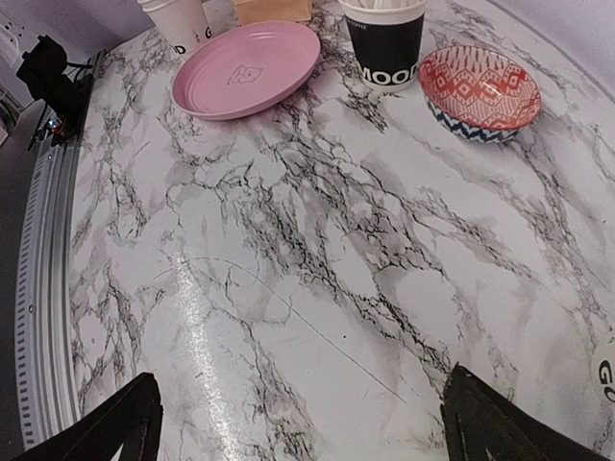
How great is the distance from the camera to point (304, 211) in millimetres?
289

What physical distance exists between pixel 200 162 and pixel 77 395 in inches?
11.09

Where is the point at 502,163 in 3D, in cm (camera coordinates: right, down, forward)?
(19.0, -6.1, 26.8)

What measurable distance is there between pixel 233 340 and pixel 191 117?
0.918ft

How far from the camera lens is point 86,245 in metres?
0.334

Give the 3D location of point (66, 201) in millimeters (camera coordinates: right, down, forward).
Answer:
(-323, -38, 382)

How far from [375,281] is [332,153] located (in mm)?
133

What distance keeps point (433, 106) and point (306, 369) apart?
0.234 metres

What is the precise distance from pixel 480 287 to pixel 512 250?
0.044 meters

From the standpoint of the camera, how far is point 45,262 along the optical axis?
1.122 ft

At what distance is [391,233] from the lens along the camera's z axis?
0.860 feet

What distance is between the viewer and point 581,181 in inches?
9.41

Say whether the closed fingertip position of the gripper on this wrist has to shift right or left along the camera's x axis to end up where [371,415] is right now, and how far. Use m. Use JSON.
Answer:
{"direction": "right", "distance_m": 0.049}

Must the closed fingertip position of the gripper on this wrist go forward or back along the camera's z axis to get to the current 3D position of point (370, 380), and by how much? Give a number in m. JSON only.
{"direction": "forward", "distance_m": 0.122}

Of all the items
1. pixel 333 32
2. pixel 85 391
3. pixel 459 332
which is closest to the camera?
pixel 459 332

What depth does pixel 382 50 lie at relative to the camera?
28.0 cm

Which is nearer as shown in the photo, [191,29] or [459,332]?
[459,332]

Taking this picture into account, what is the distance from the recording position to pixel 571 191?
0.782ft

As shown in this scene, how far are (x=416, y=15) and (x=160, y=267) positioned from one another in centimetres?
33.3

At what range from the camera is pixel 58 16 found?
50.7 cm

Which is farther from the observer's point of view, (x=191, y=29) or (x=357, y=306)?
(x=191, y=29)

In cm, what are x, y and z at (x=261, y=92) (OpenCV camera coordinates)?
(-4.5, -16.1, 37.0)

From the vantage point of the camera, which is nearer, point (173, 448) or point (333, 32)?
point (173, 448)

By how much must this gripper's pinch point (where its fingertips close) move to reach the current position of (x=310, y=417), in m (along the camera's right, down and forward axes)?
(0.007, 0.084, 0.118)

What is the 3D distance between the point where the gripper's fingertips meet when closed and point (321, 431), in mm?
146

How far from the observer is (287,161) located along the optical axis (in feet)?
1.044

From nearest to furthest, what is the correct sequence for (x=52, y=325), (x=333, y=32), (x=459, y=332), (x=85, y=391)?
(x=459, y=332) → (x=85, y=391) → (x=52, y=325) → (x=333, y=32)
